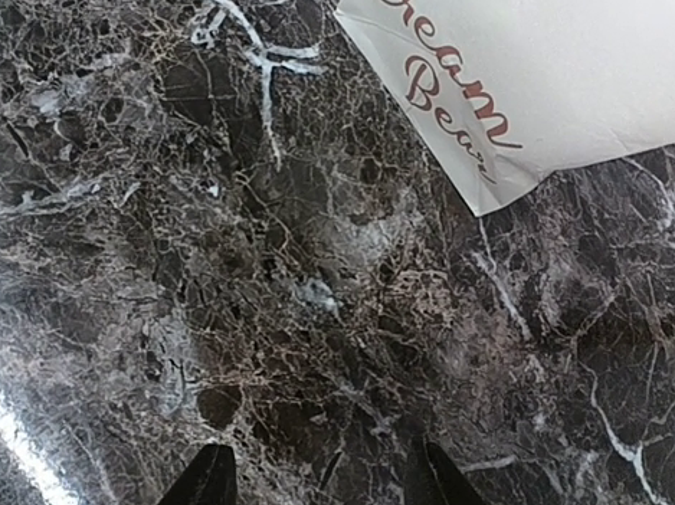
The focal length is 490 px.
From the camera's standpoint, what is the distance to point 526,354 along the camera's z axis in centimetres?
20.6

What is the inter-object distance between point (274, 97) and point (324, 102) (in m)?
0.02

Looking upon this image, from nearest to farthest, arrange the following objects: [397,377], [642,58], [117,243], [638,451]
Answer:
[642,58] → [117,243] → [397,377] → [638,451]

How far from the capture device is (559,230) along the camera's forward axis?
22.0cm

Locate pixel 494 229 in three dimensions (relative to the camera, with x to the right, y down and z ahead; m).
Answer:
(0.069, -0.010, 0.209)

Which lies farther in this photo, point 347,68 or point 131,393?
point 347,68

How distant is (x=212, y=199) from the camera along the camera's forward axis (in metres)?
0.18

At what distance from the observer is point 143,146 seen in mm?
173

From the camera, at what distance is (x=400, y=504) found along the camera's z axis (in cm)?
18.2

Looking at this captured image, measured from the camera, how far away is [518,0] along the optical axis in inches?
4.54

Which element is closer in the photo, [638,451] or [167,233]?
[167,233]

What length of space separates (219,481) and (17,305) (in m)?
0.12

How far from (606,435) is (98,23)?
305 millimetres

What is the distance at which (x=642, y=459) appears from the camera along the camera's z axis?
0.723 ft

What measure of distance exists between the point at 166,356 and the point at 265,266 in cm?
4.9

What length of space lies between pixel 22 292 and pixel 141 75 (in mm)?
96

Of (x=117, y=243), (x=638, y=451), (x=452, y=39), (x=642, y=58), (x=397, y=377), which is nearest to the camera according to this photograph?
(x=642, y=58)

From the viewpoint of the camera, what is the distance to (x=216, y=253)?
0.577ft

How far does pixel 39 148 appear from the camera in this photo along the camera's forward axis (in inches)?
6.34

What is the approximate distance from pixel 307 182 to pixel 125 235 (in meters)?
0.07

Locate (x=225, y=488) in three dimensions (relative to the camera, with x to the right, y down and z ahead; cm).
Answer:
(-2.1, 4.6, 8.7)

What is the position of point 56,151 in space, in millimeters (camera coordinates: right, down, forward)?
(-106, -37, 163)

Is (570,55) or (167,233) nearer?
(570,55)
